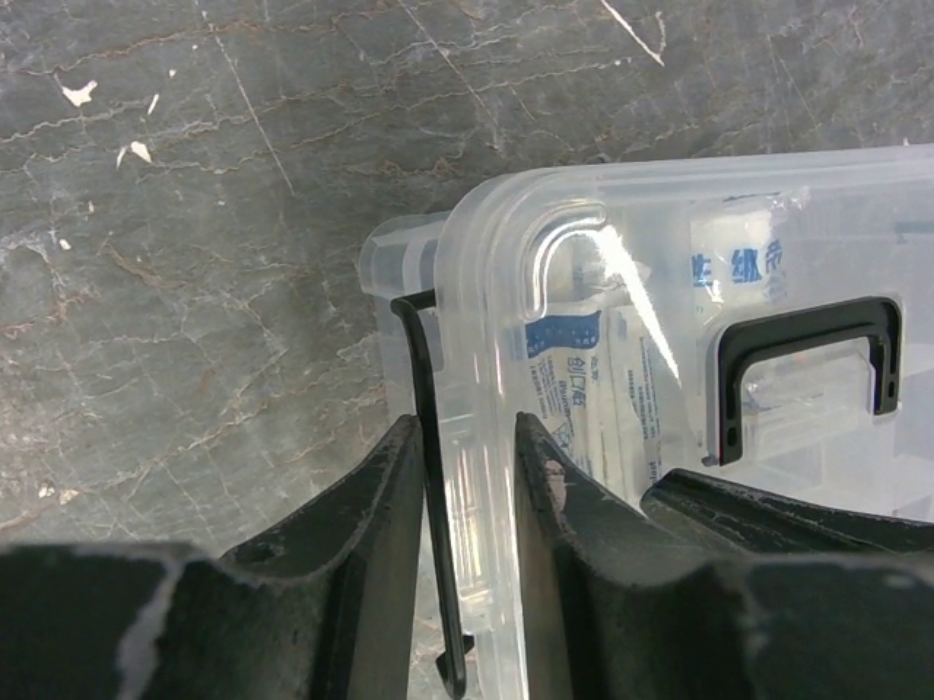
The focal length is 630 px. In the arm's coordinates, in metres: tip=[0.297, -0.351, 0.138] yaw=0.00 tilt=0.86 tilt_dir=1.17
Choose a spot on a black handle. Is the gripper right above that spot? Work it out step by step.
Black handle: at (763, 339)
Going straight down, the gripper lands at: (457, 425)
Error right in the picture ≈ 0.091 m
Error up in the picture ≈ 0.018 m
Picture right, in the arm's axes = (cos(yaw), sin(yaw)) = (cos(0.00), sin(0.00)) = (1.000, 0.000)
Picture up, in the arm's axes = (-sin(yaw), cos(yaw)) = (0.000, 1.000)
Move = error right * picture right + error up * picture up = 0.091 * (1.000, 0.000) + 0.018 * (0.000, 1.000) = (0.091, 0.018) m
Target = tip + move = (0.297, -0.351) + (0.091, 0.018) = (0.388, -0.333) m
Length of the move = sqrt(0.091^2 + 0.018^2) = 0.093 m
Lined up (within 0.02 m)? 0.093 >= 0.02, so no
